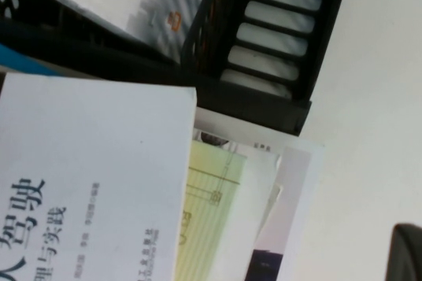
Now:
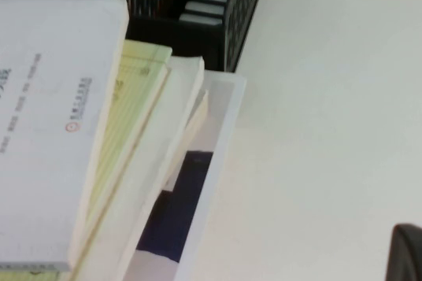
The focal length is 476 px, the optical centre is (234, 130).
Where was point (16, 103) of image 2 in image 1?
[75, 265]
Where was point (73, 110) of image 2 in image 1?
out of view
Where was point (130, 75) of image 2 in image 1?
[199, 203]
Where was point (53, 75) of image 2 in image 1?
[113, 221]
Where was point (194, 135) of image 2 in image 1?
[263, 228]
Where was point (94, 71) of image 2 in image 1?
[161, 215]
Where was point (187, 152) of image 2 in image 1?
[254, 251]
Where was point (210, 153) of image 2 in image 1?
[280, 256]
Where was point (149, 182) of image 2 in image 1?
out of view
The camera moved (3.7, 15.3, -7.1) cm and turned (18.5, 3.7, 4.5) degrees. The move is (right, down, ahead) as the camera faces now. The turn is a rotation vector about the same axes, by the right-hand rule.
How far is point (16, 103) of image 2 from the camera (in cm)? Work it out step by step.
Same point in image 1: (75, 265)
Lens distortion: small
Corrected for the turn = (75, 265) rotated by (-18.5, -3.7, -4.5) degrees = (29, 479)
Shift in y = 479 − 103 = 376 px
Pixels from centre = 479 − 130 = 349 px
Depth = (focal length × move down − pixels from centre × move ahead) / shift = (476 × 15.3 − 349 × (-7.1)) / 376 = (7282.8 − (-2477.9)) / 376 = 9760.7 / 376 = 26.0 cm
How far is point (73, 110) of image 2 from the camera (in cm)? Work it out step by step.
Same point in image 1: out of view, so can't triangulate
Depth ≈ 25.8 cm
